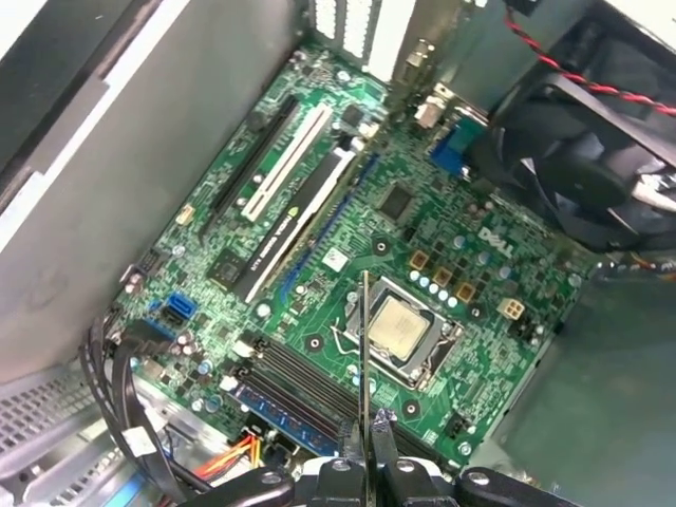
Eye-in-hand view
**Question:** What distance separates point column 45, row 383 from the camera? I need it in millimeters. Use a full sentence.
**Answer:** Looking through the camera, point column 45, row 383 is about 233 mm away.

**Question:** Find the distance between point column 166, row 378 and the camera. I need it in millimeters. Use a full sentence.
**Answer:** Point column 166, row 378 sits 263 mm from the camera.

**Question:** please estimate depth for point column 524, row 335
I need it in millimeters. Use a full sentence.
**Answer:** From where the picture was taken, point column 524, row 335 is about 273 mm away.

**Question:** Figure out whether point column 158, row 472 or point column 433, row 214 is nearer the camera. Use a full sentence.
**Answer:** For point column 433, row 214 versus point column 158, row 472, closer to the camera is point column 158, row 472.

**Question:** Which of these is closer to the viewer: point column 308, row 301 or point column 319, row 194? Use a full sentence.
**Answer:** Depth-wise, of point column 308, row 301 and point column 319, row 194, the nearer is point column 319, row 194.

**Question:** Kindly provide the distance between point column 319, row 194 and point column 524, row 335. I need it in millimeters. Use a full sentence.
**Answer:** The Euclidean distance from point column 319, row 194 to point column 524, row 335 measures 170 mm.

